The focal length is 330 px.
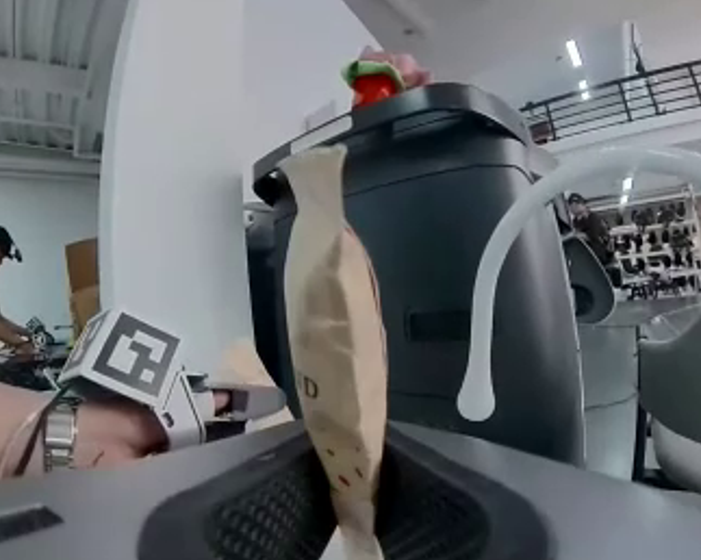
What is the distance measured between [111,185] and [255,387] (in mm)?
409

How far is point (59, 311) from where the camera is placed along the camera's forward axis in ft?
9.796

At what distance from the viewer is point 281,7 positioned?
74.01 inches

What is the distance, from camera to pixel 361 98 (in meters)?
0.470

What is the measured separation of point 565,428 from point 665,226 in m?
5.714

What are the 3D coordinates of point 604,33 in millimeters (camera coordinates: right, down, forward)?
(4075, -3907, 3588)

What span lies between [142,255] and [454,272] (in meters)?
0.473

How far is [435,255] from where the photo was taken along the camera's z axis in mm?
444

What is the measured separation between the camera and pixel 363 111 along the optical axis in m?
0.421

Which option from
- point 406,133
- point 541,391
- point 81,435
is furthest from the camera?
point 406,133

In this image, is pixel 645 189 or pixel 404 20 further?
pixel 404 20

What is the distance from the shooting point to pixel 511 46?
4.517 metres

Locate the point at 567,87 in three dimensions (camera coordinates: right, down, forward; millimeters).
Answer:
(3807, -3334, 4530)

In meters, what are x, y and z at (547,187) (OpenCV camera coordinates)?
(0.119, -0.055, 0.174)

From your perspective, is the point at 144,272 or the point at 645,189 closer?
the point at 144,272

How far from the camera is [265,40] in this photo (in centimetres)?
179.4

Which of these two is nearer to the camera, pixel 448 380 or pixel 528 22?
pixel 448 380

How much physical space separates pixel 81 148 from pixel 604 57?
7511 millimetres

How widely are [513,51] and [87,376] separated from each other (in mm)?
6628

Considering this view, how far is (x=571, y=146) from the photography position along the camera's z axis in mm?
4490

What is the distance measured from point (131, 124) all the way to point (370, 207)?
42.3 cm

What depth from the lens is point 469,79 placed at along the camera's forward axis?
5.286 meters

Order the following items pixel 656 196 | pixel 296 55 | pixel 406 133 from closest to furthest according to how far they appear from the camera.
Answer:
1. pixel 406 133
2. pixel 296 55
3. pixel 656 196
